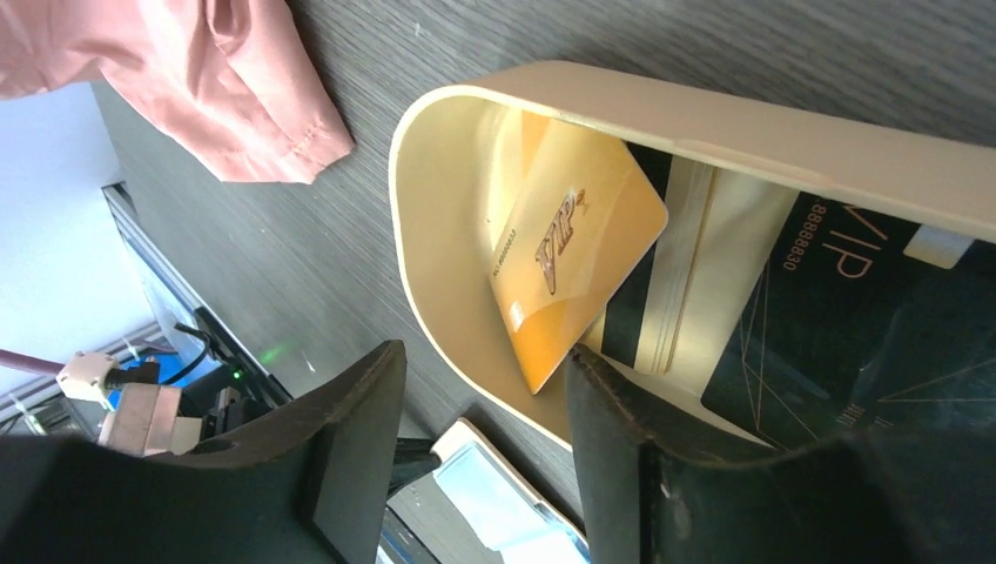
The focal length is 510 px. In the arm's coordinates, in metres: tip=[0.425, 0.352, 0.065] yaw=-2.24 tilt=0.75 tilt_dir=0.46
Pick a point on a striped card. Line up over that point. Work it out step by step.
Striped card: pixel (641, 317)
Spot straight below the gripper: (519, 321)
Offset right in the picture ~ 0.029 m
Offset up in the picture ~ 0.002 m
Picture right, in the arm's axes = (cos(yaw), sin(yaw)) = (cos(-2.24), sin(-2.24)) = (-0.620, -0.784)
Picture up, in the arm's axes = (-sin(yaw), cos(yaw)) = (0.784, -0.620)
Move = offset right * picture right + offset up * picture up = 0.029 * (-0.620, -0.784) + 0.002 * (0.784, -0.620) = (-0.016, -0.024) m
Goal = tip + move = (0.425, 0.352) + (-0.016, -0.024) = (0.409, 0.328) m
Length of the move = sqrt((-0.016)**2 + (-0.024)**2) = 0.029 m
Lined up before the move (within 0.02 m)? 0.029 >= 0.02, so no
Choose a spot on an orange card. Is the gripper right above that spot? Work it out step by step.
Orange card: pixel (574, 259)
Spot straight below the gripper: (519, 321)
Offset right in the picture ~ 0.014 m
Offset up in the picture ~ 0.026 m
Picture right, in the arm's axes = (cos(yaw), sin(yaw)) = (cos(-2.24), sin(-2.24)) = (-0.620, -0.784)
Picture up, in the arm's axes = (-sin(yaw), cos(yaw)) = (0.784, -0.620)
Move = offset right * picture right + offset up * picture up = 0.014 * (-0.620, -0.784) + 0.026 * (0.784, -0.620) = (0.012, -0.027) m
Goal = tip + move = (0.425, 0.352) + (0.012, -0.027) = (0.437, 0.325) m
Length of the move = sqrt(0.012**2 + (-0.027)**2) = 0.030 m
Lined up (within 0.02 m)? 0.030 >= 0.02, so no
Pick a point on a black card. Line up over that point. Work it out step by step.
Black card: pixel (847, 317)
Spot straight below the gripper: (519, 321)
Offset right in the picture ~ 0.078 m
Offset up in the picture ~ 0.025 m
Picture right, in the arm's axes = (cos(yaw), sin(yaw)) = (cos(-2.24), sin(-2.24)) = (-0.620, -0.784)
Picture up, in the arm's axes = (-sin(yaw), cos(yaw)) = (0.784, -0.620)
Move = offset right * picture right + offset up * picture up = 0.078 * (-0.620, -0.784) + 0.025 * (0.784, -0.620) = (-0.029, -0.077) m
Goal = tip + move = (0.425, 0.352) + (-0.029, -0.077) = (0.396, 0.275) m
Length of the move = sqrt((-0.029)**2 + (-0.077)**2) = 0.082 m
Lined up before the move (within 0.02 m)? 0.082 >= 0.02, so no
